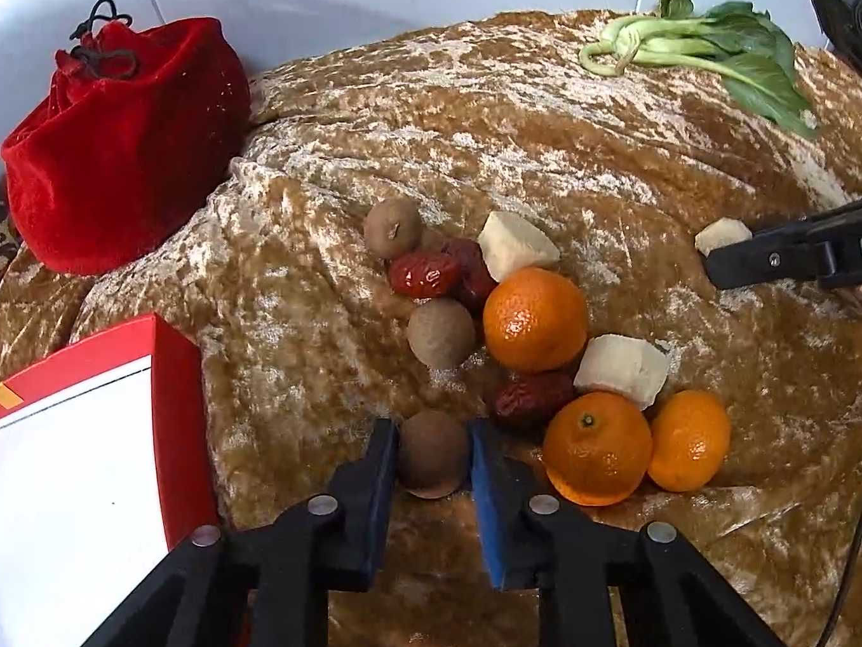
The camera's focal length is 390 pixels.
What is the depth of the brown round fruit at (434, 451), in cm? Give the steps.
Actual span: about 2.7 cm
Opposite edges: (432, 500), (436, 409)
Apparent span = sqrt((436 - 432)^2 + (500 - 409)^2) = 91 px
Depth = focal length * actual span / apparent span = 390 * 2.7 / 91 = 11.6 cm
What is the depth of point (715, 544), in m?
0.09
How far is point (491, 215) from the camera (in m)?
0.13
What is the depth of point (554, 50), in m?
0.21
